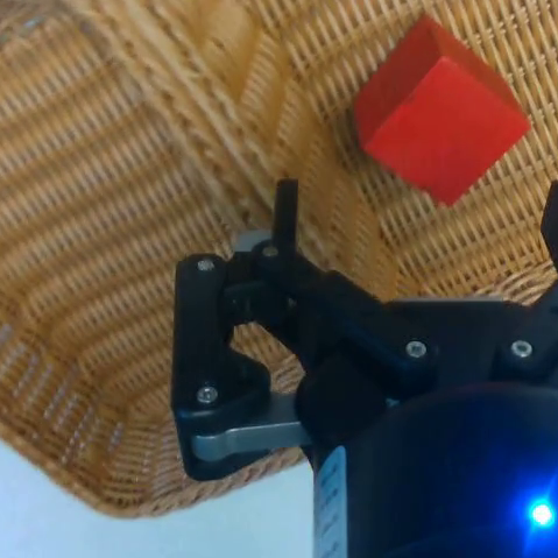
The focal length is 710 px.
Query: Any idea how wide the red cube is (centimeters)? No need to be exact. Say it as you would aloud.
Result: seven centimetres
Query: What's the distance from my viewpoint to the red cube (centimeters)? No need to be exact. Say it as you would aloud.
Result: twenty-eight centimetres
